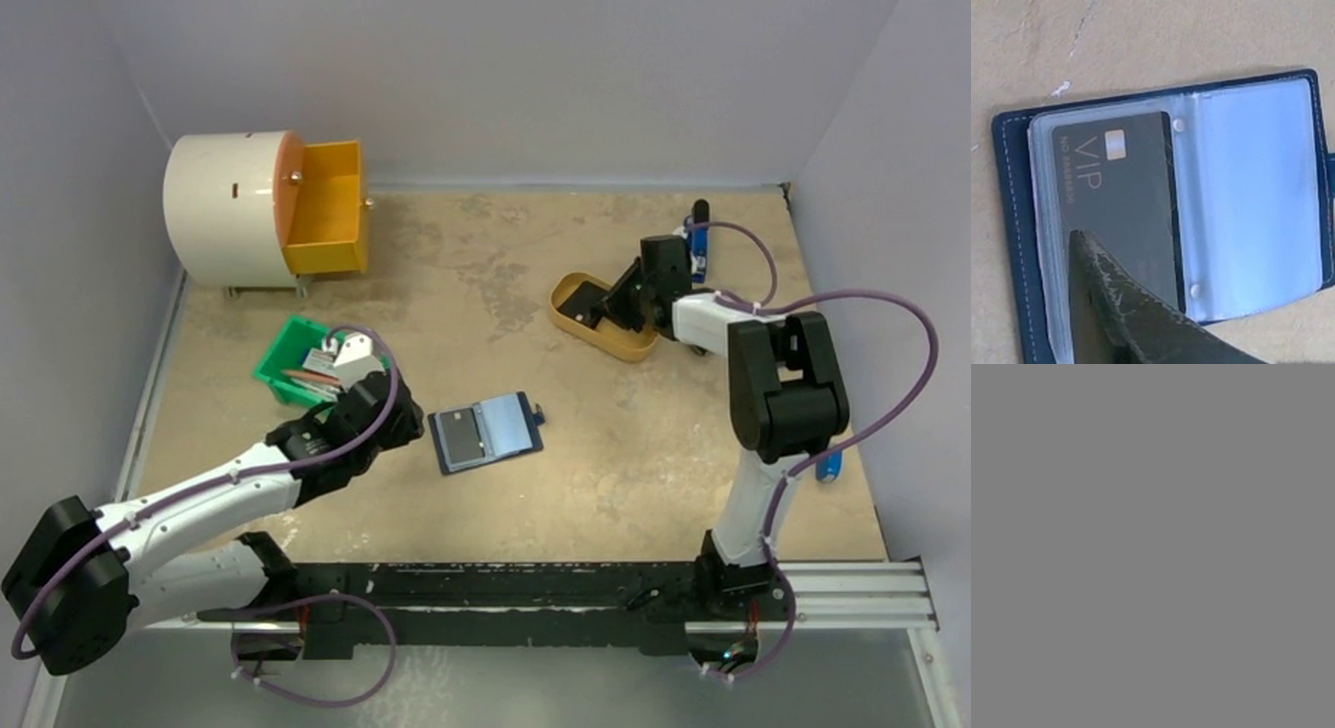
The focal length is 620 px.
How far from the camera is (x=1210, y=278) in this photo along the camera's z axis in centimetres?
26.7

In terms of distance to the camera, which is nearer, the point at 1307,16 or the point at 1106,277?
the point at 1106,277

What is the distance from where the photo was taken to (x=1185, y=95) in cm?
25.4

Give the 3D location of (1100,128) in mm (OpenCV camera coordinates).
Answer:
(-20, -20, 232)

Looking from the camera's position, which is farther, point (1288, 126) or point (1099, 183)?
point (1288, 126)

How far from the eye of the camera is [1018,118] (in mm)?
221

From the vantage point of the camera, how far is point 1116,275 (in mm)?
113

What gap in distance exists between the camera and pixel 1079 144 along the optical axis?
8.94 inches

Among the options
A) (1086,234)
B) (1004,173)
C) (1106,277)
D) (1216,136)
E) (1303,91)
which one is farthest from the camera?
(1303,91)

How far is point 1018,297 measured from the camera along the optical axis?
226mm

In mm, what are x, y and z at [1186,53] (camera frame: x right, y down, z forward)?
(13, -55, 266)

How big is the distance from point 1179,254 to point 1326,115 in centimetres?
10.9

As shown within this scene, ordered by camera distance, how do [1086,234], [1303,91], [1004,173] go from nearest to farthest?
[1086,234], [1004,173], [1303,91]

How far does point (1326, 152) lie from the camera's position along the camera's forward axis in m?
0.300

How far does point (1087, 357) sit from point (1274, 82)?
0.199m

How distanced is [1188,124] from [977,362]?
0.123 m

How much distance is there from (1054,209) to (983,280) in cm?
3.8

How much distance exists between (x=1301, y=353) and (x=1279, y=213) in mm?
76

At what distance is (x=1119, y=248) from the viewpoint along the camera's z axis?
241mm

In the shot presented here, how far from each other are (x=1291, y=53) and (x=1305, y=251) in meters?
0.090

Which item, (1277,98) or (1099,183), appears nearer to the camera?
(1099,183)

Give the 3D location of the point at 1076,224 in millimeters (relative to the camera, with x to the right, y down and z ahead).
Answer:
(-29, 16, 228)

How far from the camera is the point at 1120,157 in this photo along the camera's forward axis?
0.238 m
